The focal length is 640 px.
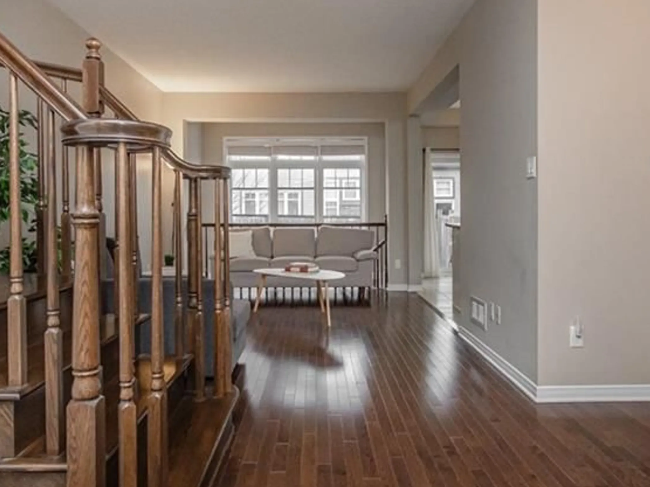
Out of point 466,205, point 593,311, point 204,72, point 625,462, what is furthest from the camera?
point 204,72

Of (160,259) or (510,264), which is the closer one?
(160,259)

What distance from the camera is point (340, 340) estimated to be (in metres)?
5.18

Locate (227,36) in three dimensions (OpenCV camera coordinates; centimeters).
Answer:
(-86, -183, 587)

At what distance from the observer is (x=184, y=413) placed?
8.05ft

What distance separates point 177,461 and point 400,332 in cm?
368

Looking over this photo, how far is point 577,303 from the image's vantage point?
3.42 metres

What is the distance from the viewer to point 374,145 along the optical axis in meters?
9.84

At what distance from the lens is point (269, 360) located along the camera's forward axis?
14.6 ft

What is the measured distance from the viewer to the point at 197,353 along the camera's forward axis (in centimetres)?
262

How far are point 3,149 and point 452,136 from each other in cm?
803

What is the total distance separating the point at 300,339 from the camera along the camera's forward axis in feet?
17.3

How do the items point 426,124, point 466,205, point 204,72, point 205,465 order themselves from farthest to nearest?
point 426,124, point 204,72, point 466,205, point 205,465

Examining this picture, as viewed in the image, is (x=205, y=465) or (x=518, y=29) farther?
(x=518, y=29)

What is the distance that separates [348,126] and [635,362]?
694 centimetres

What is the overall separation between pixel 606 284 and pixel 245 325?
2.25m

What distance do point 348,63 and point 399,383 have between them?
4.20m

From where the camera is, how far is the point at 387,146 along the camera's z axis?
8747 millimetres

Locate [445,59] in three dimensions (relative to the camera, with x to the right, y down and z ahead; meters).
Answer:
(1.11, -1.68, 6.07)

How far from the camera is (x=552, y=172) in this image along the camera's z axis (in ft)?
11.2

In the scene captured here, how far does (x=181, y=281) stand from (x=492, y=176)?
2628 millimetres

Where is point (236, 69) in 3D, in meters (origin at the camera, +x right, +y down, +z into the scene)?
(-0.97, -1.89, 7.21)
